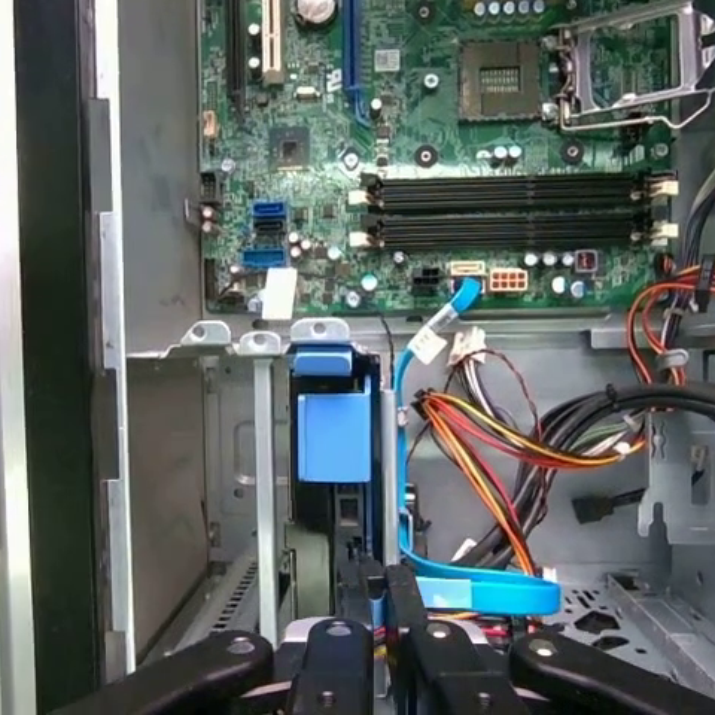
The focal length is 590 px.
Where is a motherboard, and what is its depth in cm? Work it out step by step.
Location: (389, 155)
Edges: (201, 157), (672, 157)
Span in pixels = 672 - 201 = 471 px
True span ≈ 24.7 cm
Distance = focal length × true span / span in pixels = 590 × 24.7 / 471 = 30.9 cm
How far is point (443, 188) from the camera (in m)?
0.305
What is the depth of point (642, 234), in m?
0.293
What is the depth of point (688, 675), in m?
0.226
